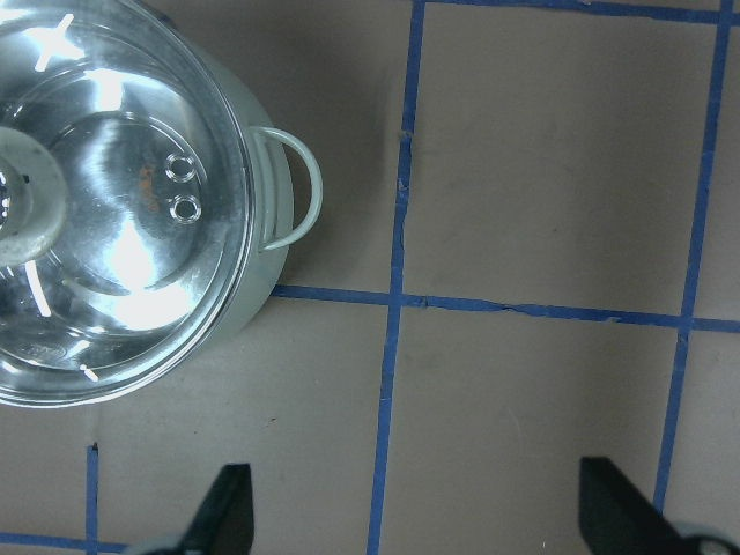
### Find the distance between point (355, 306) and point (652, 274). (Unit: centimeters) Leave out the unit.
24.0

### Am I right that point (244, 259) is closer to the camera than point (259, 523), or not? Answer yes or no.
yes

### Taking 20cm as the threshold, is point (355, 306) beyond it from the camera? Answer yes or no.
yes

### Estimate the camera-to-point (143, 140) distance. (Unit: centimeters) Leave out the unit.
35.6

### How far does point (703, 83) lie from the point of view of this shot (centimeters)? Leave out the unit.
41.4

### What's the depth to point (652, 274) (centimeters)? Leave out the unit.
43.1

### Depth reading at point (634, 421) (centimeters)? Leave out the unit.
44.6

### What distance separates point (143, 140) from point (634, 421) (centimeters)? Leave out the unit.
43.3

